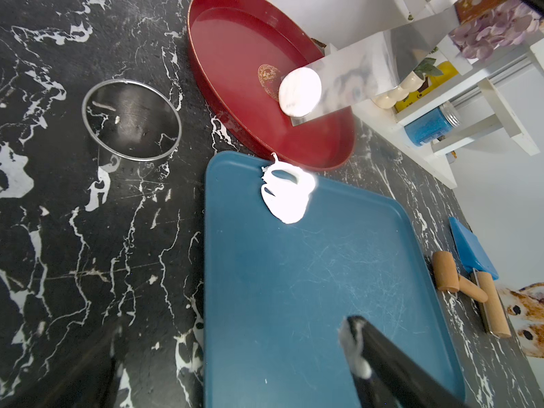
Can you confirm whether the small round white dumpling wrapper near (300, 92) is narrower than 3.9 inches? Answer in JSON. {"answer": true}
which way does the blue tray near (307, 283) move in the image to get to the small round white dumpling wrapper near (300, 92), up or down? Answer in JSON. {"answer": "up"}
